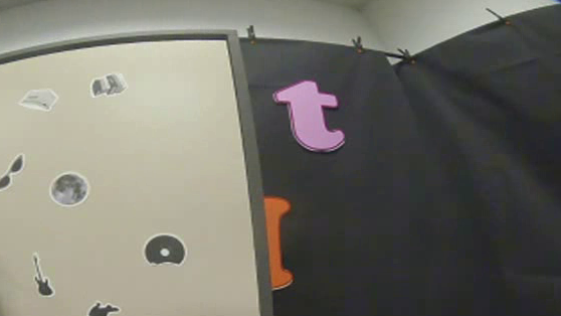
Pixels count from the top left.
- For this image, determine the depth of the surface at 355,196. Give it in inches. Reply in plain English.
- The surface at 355,196 sits 41.1 inches from the camera.
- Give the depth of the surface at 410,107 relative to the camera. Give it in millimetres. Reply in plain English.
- Measured from the camera, the surface at 410,107 is 1234 millimetres away.
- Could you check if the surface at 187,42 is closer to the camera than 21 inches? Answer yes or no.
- Yes
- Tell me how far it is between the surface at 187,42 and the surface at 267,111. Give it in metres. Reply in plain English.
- The surface at 267,111 lies at a distance from the surface at 187,42 of about 0.622 metres.
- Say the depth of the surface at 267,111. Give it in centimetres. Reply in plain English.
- The camera is separated from the surface at 267,111 by 103.9 centimetres.
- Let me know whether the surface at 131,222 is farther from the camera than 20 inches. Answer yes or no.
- No
